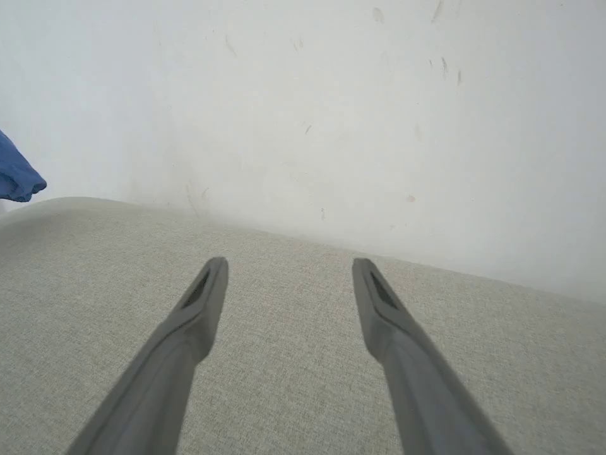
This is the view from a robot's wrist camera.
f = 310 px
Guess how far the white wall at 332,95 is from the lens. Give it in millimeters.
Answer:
Roughly 416mm.
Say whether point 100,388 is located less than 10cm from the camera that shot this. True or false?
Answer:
False.
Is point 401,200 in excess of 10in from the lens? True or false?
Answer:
True.
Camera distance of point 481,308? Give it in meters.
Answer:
Roughly 0.278m.
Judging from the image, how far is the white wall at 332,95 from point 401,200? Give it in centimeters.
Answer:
Roughly 16.9cm.
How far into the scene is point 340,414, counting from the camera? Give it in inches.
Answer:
Roughly 6.9in.
